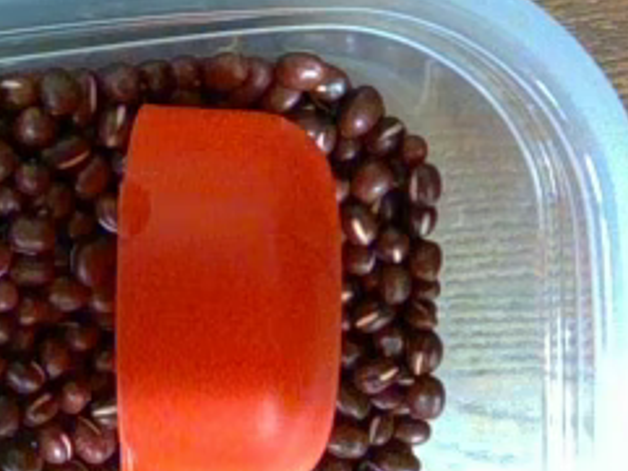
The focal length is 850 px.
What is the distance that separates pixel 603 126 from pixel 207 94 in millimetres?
51

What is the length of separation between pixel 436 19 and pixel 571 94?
0.060 feet

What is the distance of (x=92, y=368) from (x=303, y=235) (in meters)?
0.04

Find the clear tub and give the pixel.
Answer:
(535, 115)

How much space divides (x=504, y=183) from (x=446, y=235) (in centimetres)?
1.5

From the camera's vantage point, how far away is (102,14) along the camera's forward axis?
0.10 metres

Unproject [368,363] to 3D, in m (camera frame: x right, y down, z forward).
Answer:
(0.008, 0.021, 0.148)

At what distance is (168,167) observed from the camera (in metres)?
0.11

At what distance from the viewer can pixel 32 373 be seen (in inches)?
4.79

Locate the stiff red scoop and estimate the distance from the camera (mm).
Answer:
(228, 308), 105 mm

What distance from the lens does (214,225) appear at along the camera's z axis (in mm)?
105

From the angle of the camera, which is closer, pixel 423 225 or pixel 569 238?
pixel 569 238

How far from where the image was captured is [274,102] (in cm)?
12.8

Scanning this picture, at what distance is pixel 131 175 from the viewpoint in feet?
0.35

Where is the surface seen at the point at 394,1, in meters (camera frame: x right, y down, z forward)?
(0.008, -0.026, 0.100)

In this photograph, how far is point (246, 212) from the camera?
0.11 meters

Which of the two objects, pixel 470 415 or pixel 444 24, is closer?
pixel 444 24

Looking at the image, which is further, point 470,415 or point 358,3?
point 470,415

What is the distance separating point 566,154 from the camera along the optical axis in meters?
0.11
